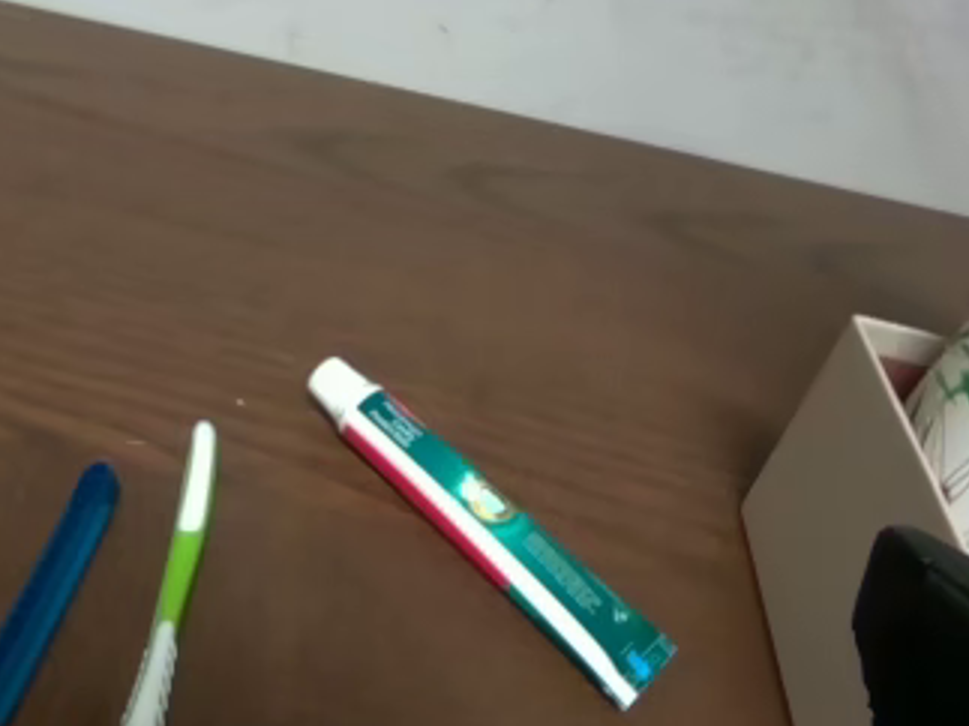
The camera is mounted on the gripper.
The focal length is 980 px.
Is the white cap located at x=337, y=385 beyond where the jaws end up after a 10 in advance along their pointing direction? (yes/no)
No.

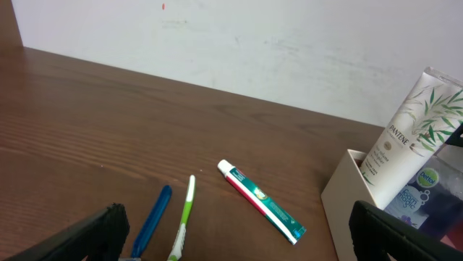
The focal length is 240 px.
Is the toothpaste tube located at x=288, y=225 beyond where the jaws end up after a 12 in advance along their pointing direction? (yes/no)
No.

